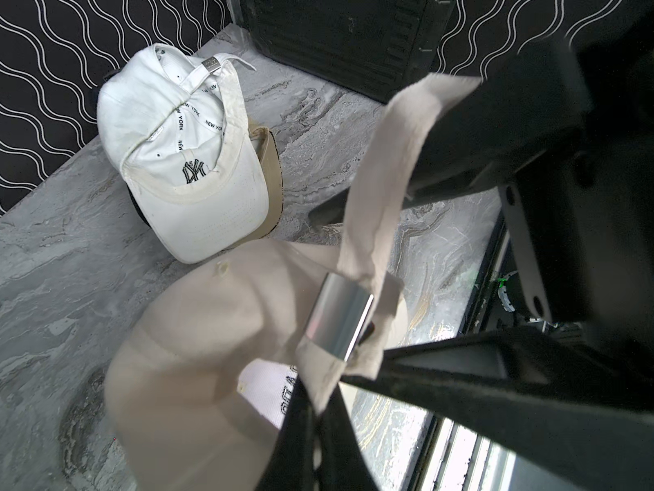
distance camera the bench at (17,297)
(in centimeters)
about 38.5 cm
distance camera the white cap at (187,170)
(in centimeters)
about 34.0 cm
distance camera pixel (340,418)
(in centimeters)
about 7.3 cm
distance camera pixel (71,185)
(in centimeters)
about 45.3 cm
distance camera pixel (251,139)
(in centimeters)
about 39.7 cm
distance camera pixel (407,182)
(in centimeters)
about 7.5 cm
